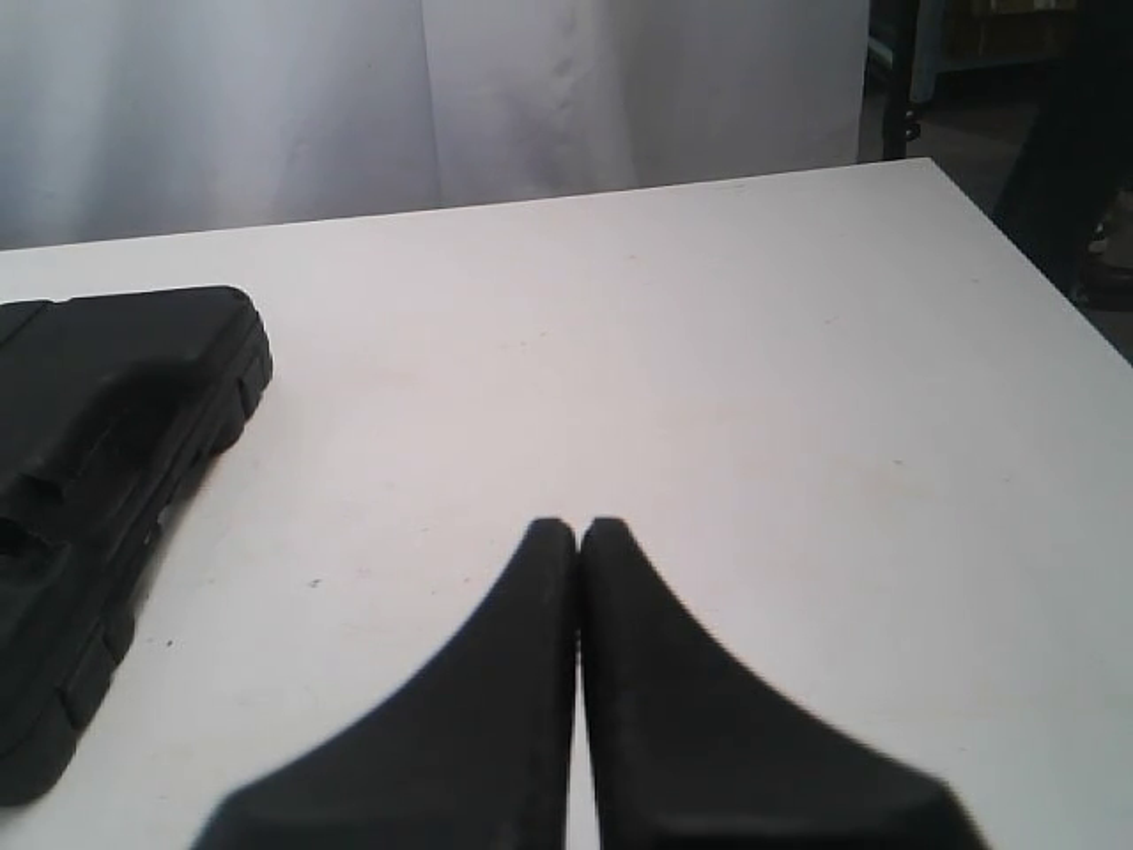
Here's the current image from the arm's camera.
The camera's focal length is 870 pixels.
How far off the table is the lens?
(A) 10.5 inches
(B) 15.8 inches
(A)

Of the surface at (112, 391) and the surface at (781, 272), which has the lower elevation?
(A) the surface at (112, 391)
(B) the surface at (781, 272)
(B)

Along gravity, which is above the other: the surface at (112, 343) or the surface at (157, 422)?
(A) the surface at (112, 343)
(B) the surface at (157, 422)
(A)

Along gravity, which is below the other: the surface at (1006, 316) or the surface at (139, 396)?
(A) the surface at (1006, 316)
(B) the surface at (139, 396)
(A)

